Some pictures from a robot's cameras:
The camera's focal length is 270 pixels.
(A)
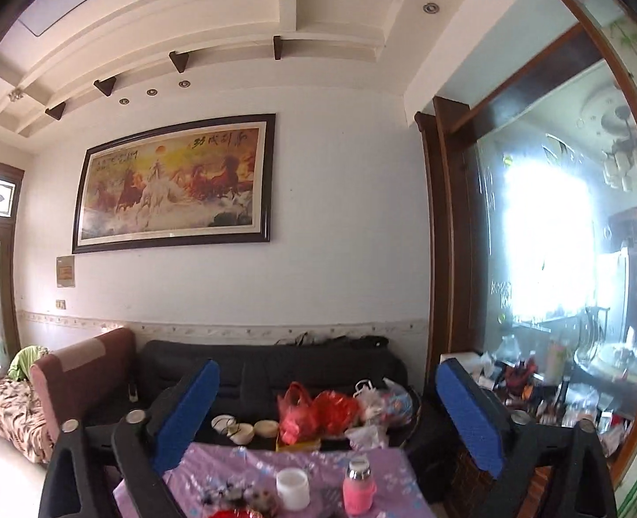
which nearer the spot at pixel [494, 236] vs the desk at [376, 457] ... The desk at [376, 457].
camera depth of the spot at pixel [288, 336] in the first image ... 187 cm.
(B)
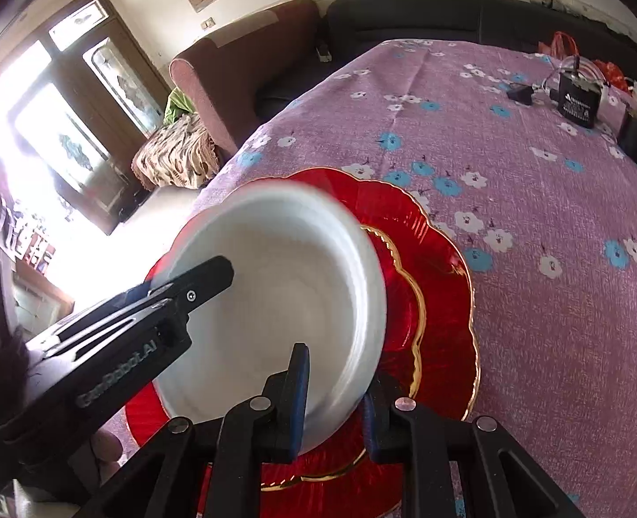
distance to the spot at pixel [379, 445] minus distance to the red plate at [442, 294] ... -5 cm.
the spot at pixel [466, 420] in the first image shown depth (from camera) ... 7 cm.
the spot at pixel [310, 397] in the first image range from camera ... 147 cm.
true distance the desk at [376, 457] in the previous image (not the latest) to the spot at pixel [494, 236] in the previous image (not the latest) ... 142 cm.
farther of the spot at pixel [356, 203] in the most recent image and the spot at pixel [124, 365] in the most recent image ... The spot at pixel [356, 203] in the most recent image.
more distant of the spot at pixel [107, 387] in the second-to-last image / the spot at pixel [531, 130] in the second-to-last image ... The spot at pixel [107, 387] in the second-to-last image.
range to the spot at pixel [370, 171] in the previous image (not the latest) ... 199 cm.
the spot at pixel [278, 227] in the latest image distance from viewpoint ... 15 cm.
